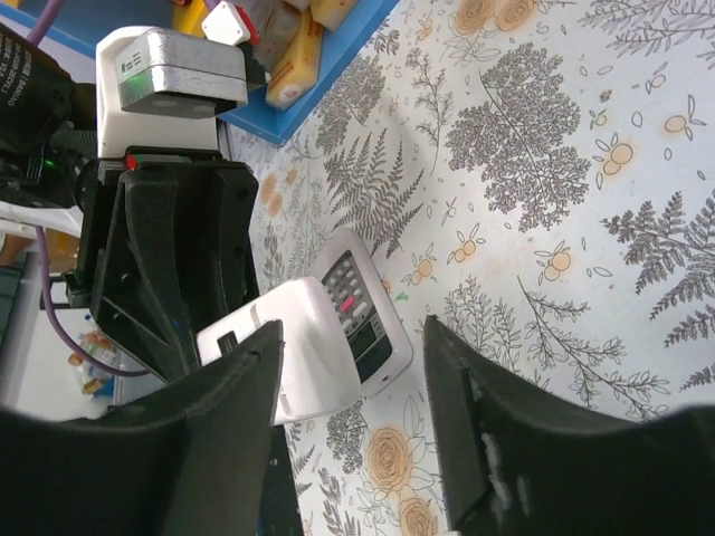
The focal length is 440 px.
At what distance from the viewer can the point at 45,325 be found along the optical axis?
230.6cm

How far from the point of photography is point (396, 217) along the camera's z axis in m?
0.336

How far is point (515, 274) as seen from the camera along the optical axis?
24.5 cm

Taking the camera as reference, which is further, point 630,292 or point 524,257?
point 524,257

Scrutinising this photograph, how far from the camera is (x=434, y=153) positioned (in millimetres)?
321

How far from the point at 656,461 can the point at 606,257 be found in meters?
0.194

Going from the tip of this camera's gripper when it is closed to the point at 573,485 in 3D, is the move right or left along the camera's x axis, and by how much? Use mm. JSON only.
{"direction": "right", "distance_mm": 29}

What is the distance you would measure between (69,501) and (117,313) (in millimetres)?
213

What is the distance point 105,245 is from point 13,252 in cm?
154.8

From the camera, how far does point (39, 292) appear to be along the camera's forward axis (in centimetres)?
240.1

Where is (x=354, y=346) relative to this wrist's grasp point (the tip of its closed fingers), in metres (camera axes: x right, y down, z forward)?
(-0.001, 0.033, 0.162)

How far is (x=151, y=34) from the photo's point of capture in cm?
16.2

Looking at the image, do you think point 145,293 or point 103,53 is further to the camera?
point 145,293

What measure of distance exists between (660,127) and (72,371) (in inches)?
106.32

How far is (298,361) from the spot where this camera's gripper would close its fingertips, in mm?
31

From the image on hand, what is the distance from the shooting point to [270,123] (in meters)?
0.515

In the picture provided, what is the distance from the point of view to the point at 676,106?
0.202 meters

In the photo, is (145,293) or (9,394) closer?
(145,293)

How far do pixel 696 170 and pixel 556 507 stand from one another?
0.193 m

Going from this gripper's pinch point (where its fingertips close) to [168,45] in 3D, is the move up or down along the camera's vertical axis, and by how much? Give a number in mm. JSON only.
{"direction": "up", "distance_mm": 104}

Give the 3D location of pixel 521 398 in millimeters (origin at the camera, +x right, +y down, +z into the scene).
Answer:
(30, 23, 82)

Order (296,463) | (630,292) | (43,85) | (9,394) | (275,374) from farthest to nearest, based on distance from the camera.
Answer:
(9,394) > (296,463) > (43,85) > (630,292) > (275,374)

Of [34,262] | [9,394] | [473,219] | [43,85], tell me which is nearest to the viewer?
[43,85]

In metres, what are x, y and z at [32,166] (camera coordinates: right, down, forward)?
(-0.202, -0.066, 0.270)

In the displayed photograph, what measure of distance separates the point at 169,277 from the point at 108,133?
69 mm

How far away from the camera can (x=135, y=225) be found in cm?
19.3

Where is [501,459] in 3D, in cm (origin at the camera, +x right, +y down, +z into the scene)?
(2.4, 3.2, 7.4)
